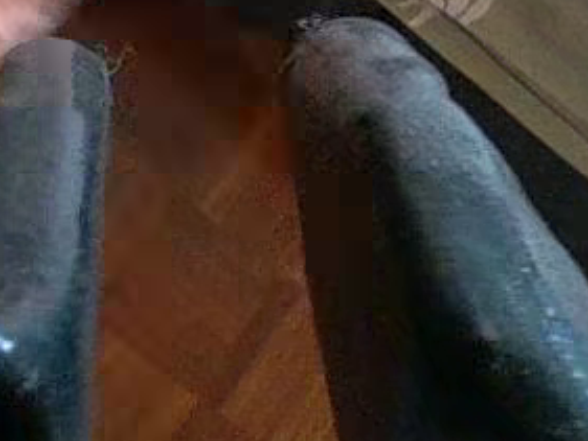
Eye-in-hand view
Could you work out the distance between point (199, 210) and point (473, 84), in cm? 25.9 centimetres
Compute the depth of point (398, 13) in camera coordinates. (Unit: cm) 55.3 centimetres
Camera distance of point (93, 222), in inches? 2.6 inches
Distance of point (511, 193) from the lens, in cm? 6.9 centimetres
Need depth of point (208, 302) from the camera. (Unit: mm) 737 millimetres
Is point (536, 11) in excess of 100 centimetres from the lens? no
